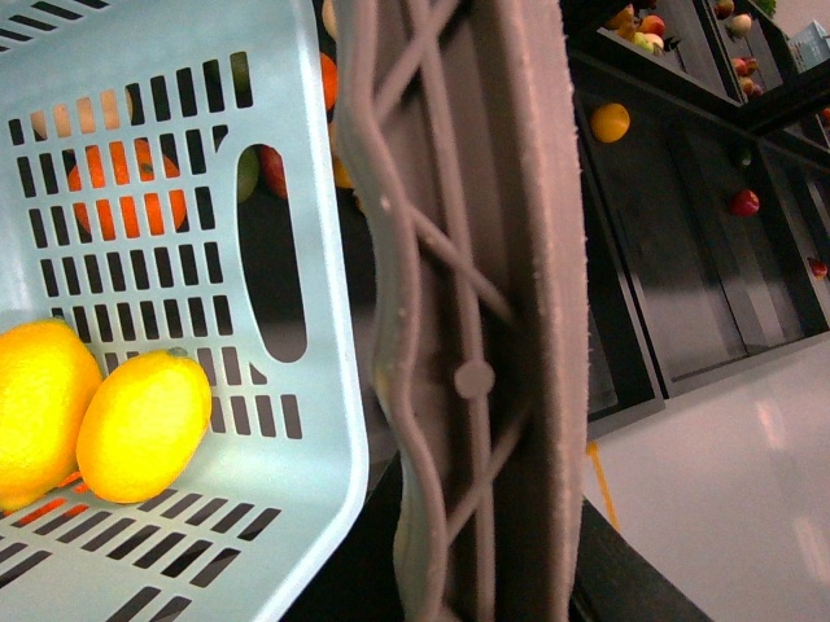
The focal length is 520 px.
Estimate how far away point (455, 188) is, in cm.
6.7
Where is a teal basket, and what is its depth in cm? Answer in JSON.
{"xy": [231, 543], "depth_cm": 22.9}
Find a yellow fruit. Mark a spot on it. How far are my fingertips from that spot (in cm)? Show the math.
Where the fingertips would meet: pixel (459, 425), depth ≈ 10.2 cm
Yellow fruit: pixel (148, 414), depth ≈ 24.7 cm
Forward = object depth − fingertip depth = 24.7 − 10.2 = 14.5 cm
Right of the fingertips ≈ -13.6 cm
Down from the fingertips ≈ 2.6 cm
Straight-line distance = √(forward² + right² + down²) = √(14.5² + (-13.6)² + 2.6²) = 20.0 cm
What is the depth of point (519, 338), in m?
0.069
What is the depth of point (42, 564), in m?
0.226
